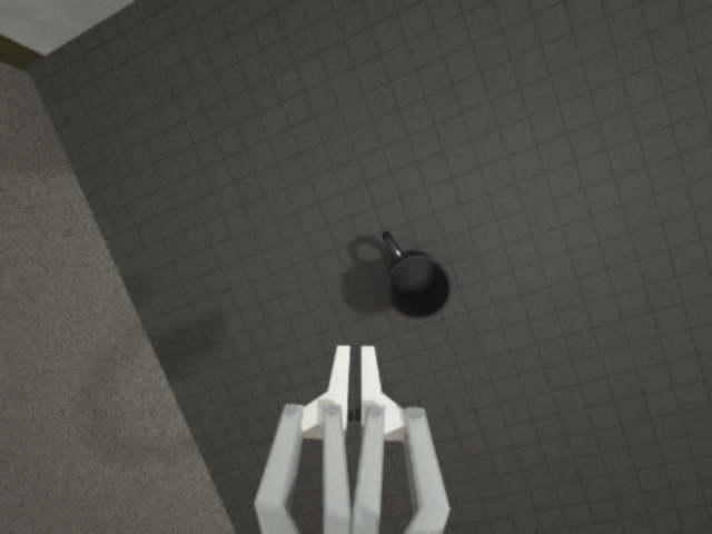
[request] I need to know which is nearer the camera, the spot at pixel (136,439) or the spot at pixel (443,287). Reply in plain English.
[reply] That would be the spot at pixel (443,287).
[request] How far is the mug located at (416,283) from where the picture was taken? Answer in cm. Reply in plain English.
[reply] Its depth is about 38 cm.
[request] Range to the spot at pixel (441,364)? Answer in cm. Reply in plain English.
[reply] I'd estimate 39 cm.
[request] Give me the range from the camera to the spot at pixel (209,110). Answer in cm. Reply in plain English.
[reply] Close to 39 cm.
